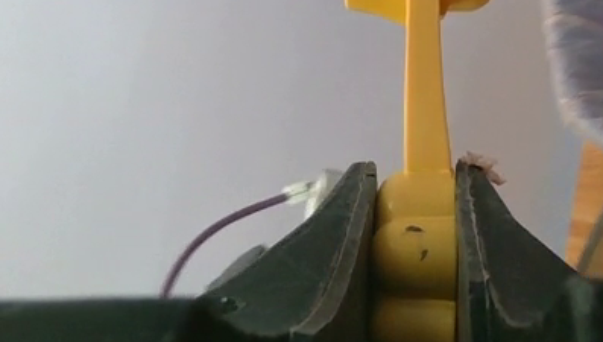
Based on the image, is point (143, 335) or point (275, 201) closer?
point (143, 335)

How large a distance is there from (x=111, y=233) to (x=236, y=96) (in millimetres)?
230

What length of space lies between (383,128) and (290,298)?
0.83 metres

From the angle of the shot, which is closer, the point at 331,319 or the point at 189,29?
the point at 331,319

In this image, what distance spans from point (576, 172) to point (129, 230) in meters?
0.61

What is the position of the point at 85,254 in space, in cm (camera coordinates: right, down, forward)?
(-26.0, 10.0, 87.8)

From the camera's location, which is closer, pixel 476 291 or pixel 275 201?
pixel 476 291

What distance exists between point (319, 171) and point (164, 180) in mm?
198

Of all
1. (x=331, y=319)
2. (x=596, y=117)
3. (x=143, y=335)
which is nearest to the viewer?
(x=143, y=335)

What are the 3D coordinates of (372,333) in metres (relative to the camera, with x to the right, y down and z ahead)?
(0.011, 0.025, 0.103)

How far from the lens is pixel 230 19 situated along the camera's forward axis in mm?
896

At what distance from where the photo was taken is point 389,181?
0.413 feet

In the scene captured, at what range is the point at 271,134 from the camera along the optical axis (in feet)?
2.94

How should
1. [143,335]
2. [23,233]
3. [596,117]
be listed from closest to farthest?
[143,335]
[596,117]
[23,233]

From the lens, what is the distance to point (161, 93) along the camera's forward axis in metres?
0.89

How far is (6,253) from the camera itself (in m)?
0.87

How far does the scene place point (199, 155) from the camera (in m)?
0.89

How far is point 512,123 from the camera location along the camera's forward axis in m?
0.90

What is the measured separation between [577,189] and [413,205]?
31.33 inches

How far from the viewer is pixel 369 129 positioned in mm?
897

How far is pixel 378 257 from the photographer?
0.377 feet

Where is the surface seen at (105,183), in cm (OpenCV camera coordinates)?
(-24.0, 1.2, 87.9)
